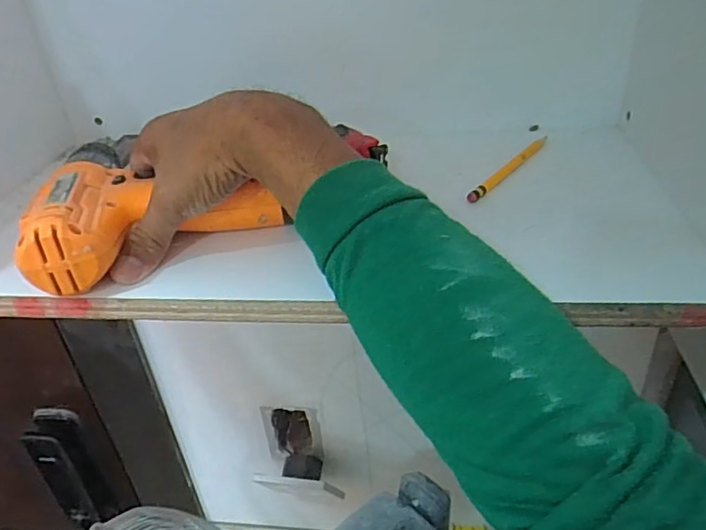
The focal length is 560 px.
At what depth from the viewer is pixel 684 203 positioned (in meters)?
0.390

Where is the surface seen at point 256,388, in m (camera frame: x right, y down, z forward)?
(-0.142, 0.181, 0.817)

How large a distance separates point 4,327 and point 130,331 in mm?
223

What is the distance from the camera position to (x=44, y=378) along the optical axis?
0.854 meters

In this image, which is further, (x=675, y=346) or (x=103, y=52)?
(x=103, y=52)

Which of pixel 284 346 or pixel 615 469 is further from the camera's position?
pixel 284 346

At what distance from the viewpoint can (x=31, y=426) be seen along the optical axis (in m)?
0.913

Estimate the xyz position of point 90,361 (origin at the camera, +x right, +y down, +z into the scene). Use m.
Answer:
(-0.381, 0.140, 0.810)

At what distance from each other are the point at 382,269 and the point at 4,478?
3.576 ft

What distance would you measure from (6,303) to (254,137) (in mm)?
207

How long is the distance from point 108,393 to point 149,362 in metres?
0.099

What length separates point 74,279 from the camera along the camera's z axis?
0.336 meters

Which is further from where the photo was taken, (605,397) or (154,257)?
(154,257)

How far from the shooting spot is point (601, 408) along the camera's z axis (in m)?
0.227

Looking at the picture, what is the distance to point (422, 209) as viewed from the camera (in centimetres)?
29.0

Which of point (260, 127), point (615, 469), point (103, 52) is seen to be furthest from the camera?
point (103, 52)

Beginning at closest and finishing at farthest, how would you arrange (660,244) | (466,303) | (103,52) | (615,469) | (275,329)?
1. (615,469)
2. (466,303)
3. (660,244)
4. (103,52)
5. (275,329)

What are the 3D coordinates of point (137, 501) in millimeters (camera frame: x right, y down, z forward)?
(-372, 408, 963)

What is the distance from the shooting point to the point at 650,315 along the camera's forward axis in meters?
0.309

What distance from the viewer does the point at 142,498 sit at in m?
0.958

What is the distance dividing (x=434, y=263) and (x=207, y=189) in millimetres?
156

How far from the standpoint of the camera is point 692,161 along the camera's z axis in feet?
1.289

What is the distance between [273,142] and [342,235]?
0.068 m
